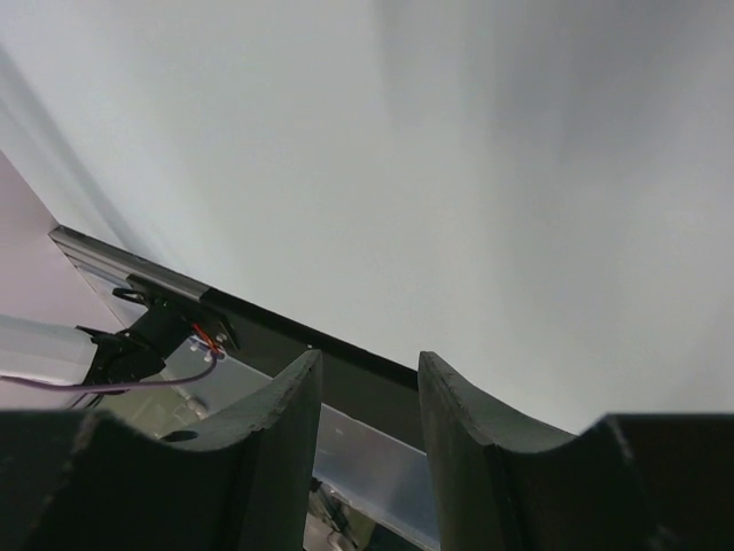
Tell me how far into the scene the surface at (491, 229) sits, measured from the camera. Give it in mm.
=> 257 millimeters
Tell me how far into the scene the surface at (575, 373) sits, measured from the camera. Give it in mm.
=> 304 millimeters
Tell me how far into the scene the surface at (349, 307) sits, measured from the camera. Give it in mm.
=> 394 millimeters
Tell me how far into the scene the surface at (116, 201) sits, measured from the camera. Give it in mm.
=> 498 millimeters
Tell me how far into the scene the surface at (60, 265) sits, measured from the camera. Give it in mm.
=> 785 millimeters
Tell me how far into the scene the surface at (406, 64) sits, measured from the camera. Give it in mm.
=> 214 millimeters
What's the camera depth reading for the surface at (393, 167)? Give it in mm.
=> 261 millimeters
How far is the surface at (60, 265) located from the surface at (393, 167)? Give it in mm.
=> 747 millimeters
